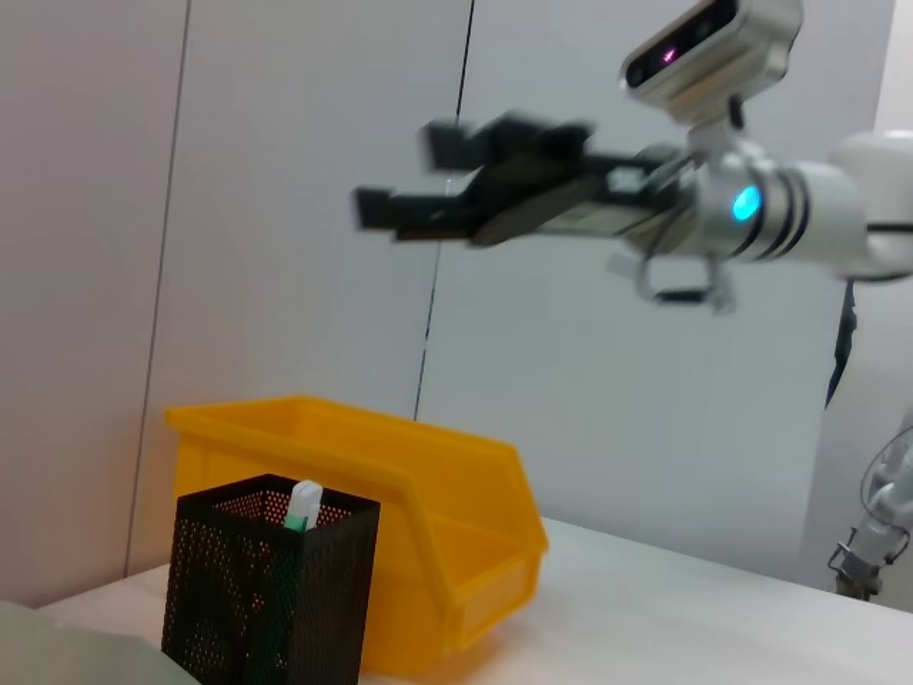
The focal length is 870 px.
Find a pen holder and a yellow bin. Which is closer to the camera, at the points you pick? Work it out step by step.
Pen holder: at (267, 600), depth ≈ 38.9 cm
Yellow bin: at (461, 538), depth ≈ 59.6 cm
Compare the depths: 38.9 < 59.6
Closer to the camera: pen holder
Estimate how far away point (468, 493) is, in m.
0.599
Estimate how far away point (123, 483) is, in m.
0.581
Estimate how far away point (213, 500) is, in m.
0.429
